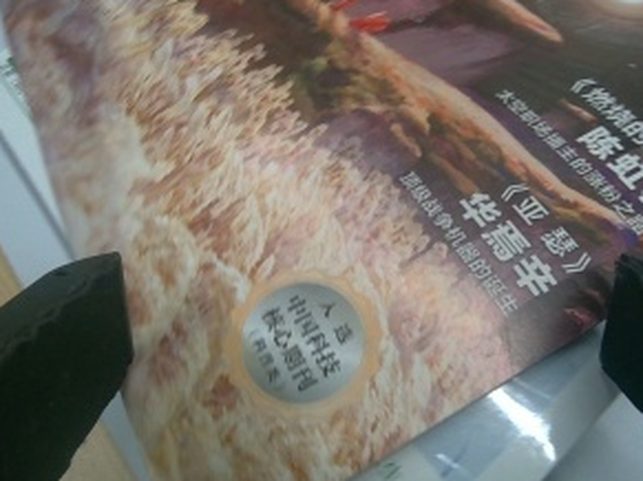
(1) What's the straight distance from the point at (595,144) over to the glossy cover near (297,197)?
Solution: 7.7cm
(2) What's the straight distance from the point at (317,25) over to the point at (43,471)?
Solution: 13.6cm
(3) What's the straight distance from the point at (138,133) over to the point at (374,314)?
Solution: 8.5cm
(4) What's the straight distance from the point at (312,221) over to the point at (507,109)?
Solution: 6.2cm
(5) what is distance of the glossy cover near (297,197) to the camera
Solution: 12.4cm
(6) Quick one: depth of the point at (374,314)?
Solution: 10.9cm
(7) hey which is further back, the point at (138,133) or the point at (43,471)
Solution: the point at (138,133)
